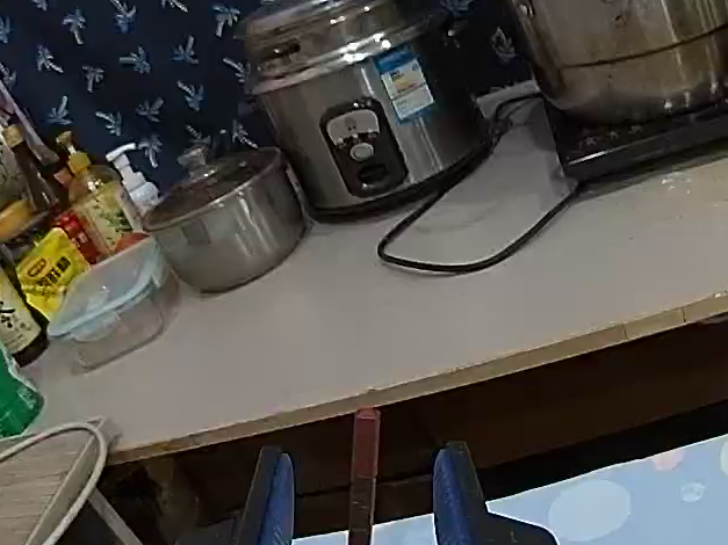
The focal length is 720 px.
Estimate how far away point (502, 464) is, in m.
0.688
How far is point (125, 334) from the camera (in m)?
0.792
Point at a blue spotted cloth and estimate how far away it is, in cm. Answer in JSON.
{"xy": [114, 40], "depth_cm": 106.4}
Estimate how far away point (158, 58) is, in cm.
108.1
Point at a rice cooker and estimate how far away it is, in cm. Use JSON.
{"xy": [353, 77], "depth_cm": 74.6}
